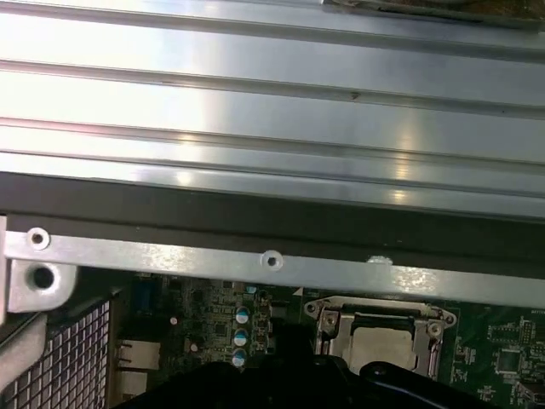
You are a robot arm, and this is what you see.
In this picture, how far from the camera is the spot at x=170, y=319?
around 0.214m
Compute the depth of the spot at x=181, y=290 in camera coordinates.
around 0.225m
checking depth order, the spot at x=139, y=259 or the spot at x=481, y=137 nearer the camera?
the spot at x=139, y=259
